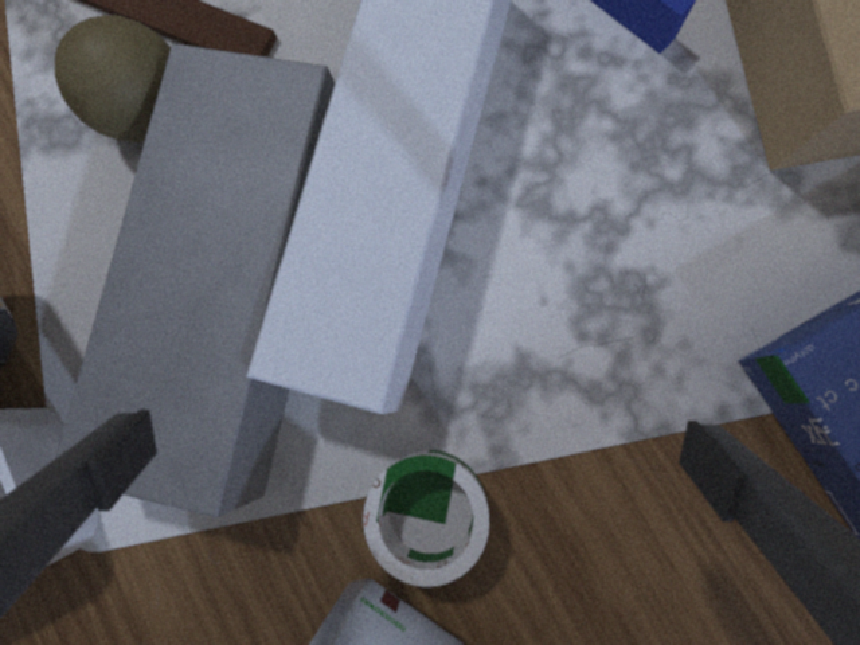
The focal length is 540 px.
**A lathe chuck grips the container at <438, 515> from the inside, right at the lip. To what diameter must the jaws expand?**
About 3 centimeters.

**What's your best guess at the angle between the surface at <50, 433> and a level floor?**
About 90 degrees.

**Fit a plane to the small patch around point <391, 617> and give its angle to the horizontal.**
About 76 degrees.

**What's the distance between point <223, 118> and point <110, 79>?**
About 4 centimeters.

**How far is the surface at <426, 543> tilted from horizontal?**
About 0 degrees.

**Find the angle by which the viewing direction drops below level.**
About 81 degrees.

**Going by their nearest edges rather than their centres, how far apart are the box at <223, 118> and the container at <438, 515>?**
About 4 centimeters.

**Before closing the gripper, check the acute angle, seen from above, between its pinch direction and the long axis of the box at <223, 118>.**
About 79 degrees.

